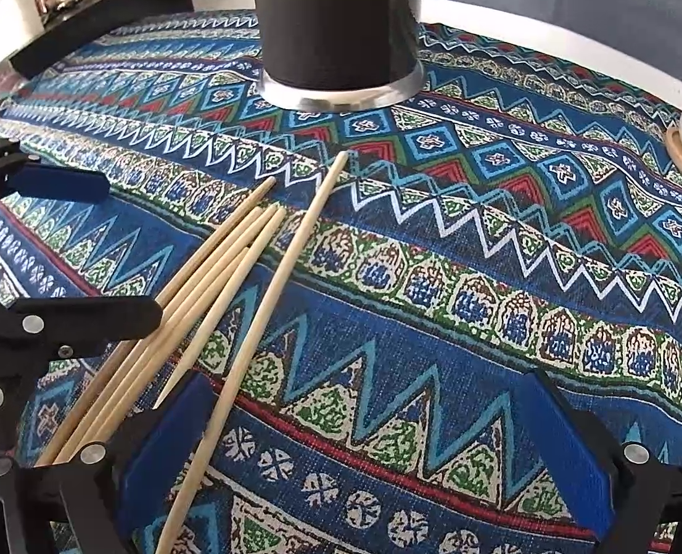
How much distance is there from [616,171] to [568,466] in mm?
175

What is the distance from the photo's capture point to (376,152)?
18.4 centimetres

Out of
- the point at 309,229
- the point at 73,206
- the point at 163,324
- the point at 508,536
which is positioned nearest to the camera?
the point at 508,536

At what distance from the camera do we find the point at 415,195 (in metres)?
0.163

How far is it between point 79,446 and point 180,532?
5.0 cm

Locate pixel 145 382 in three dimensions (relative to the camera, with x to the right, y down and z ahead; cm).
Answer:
(-7.0, 3.8, 12.0)

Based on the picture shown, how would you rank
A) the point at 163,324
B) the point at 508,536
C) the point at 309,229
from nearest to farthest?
1. the point at 508,536
2. the point at 163,324
3. the point at 309,229

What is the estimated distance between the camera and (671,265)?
0.437ft

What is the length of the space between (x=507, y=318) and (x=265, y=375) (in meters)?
0.087

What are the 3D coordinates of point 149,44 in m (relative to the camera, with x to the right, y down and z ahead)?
(-0.230, -0.270, 0.345)

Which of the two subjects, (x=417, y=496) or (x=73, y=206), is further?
(x=73, y=206)

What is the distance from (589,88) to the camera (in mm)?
238

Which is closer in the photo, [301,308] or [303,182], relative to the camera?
[301,308]

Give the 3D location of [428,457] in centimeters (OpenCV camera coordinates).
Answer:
(2.6, 5.5, 10.4)

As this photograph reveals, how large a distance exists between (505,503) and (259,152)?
0.190m

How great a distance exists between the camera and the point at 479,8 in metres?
0.348

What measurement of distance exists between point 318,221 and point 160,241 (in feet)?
0.243

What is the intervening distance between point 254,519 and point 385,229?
11.8 cm

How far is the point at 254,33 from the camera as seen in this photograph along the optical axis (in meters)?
0.317

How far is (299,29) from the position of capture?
17.8cm

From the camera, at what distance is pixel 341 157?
0.180m

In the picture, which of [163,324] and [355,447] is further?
[163,324]

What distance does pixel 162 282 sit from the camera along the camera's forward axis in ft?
0.479
